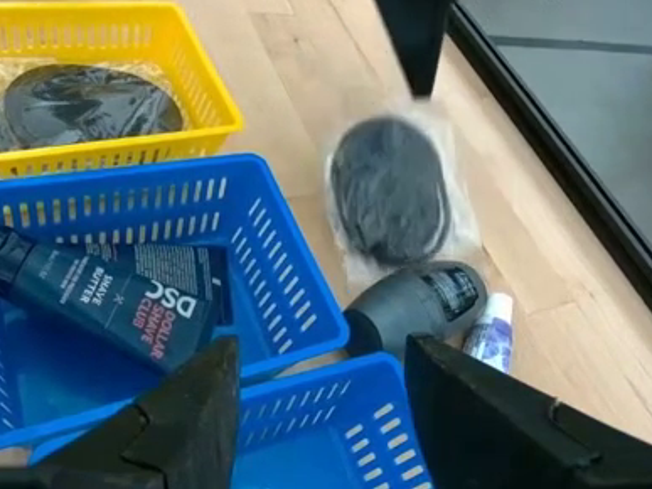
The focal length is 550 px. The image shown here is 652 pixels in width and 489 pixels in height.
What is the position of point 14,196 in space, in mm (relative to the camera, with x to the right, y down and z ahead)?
(-135, -21, 224)

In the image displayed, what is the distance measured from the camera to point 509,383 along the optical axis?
84 millimetres

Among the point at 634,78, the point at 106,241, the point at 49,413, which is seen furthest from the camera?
the point at 634,78

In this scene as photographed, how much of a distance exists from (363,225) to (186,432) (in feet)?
0.959

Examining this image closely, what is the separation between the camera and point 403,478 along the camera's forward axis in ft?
0.780

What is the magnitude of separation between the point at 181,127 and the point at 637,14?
3631 mm

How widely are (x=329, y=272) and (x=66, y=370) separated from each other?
0.517 feet

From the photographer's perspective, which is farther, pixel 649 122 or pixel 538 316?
pixel 649 122

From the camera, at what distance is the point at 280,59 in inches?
17.24

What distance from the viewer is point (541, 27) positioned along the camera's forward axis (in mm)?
2743

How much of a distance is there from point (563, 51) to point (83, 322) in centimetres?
288.4

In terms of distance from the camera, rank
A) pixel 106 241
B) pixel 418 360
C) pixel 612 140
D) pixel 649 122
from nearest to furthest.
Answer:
pixel 418 360
pixel 106 241
pixel 612 140
pixel 649 122

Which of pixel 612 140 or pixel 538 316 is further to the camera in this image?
pixel 612 140

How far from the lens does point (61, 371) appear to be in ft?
0.774

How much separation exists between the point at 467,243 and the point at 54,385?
0.277 m

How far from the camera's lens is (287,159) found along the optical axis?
14.72 inches

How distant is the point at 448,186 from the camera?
0.417 meters

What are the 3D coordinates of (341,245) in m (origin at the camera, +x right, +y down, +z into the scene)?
(0.009, 0.001, 0.347)

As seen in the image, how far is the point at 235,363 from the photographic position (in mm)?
91

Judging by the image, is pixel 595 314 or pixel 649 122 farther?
pixel 649 122

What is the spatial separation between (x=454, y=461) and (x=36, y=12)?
1.051 ft

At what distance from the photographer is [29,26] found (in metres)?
0.296

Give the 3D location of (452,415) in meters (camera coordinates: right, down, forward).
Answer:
(0.019, 0.027, 0.086)
